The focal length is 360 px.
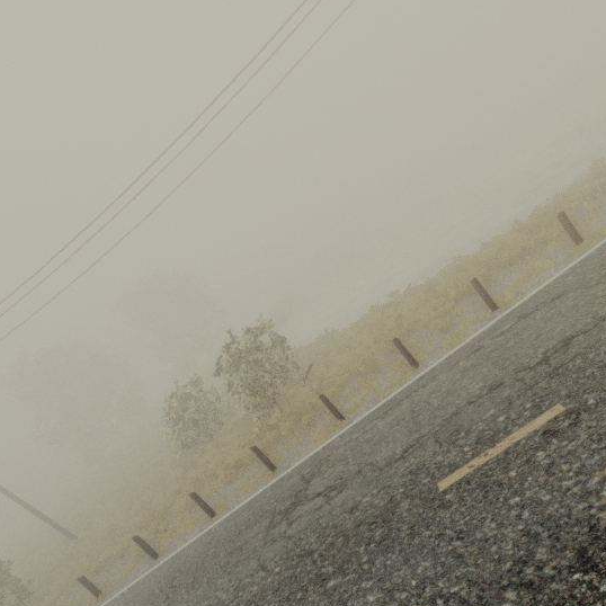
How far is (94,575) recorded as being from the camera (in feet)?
44.9

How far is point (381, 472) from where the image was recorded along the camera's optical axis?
22.6ft

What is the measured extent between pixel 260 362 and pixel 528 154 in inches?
860

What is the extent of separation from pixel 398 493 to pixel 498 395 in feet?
8.16

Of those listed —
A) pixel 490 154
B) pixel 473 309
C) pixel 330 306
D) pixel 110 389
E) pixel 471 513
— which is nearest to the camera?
pixel 471 513

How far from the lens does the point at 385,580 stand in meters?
4.96

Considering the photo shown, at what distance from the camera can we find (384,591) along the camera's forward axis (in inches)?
190

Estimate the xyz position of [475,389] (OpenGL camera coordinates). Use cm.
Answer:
(338, -170, -701)

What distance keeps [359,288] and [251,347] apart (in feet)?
39.7

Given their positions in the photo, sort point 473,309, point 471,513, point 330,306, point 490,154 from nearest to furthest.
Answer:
point 471,513
point 473,309
point 330,306
point 490,154

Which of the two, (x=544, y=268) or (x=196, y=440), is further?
(x=196, y=440)

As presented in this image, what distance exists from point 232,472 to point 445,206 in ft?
81.6

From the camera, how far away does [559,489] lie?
4.39m

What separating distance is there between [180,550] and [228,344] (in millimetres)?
6773

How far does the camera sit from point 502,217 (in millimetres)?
16231

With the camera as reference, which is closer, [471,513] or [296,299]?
[471,513]

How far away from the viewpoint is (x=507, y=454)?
5.28 metres

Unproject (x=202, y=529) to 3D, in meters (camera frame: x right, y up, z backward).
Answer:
(-3.04, -6.85, -10.68)

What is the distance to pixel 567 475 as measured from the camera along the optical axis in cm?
445

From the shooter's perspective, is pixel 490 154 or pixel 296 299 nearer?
pixel 490 154
